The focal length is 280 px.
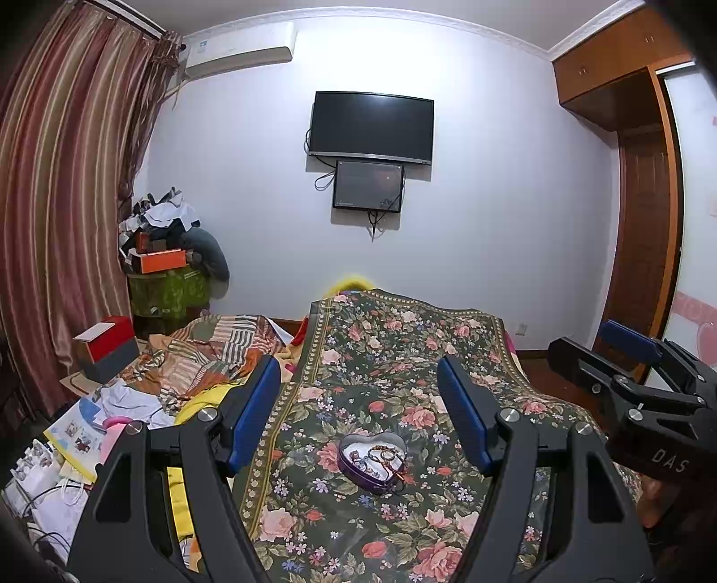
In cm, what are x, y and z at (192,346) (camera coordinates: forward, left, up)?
(87.6, 62.5, -21.6)

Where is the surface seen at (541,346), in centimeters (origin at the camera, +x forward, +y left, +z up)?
(183.9, -146.2, -46.4)

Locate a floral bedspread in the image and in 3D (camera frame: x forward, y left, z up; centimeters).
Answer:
(403, 350), at (81.6, -13.3, -18.7)

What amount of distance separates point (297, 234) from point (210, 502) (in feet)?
5.62

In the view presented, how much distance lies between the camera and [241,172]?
5.144 feet

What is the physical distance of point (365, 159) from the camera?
1.50 m

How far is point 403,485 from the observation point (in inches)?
12.44

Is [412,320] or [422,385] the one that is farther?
[412,320]

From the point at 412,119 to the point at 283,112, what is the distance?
2.681 ft

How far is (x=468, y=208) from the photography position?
1.60m

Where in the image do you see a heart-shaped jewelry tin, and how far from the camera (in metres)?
(372,455), 0.347 metres

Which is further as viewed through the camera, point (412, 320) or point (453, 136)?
point (453, 136)

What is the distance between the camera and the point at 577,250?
1.63m

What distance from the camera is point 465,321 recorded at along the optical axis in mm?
984

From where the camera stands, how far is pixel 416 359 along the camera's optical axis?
757 millimetres

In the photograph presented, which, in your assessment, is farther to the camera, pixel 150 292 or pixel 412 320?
pixel 150 292

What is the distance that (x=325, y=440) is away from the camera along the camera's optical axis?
15.35 inches

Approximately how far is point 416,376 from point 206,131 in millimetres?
1984

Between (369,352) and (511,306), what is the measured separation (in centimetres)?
141.8
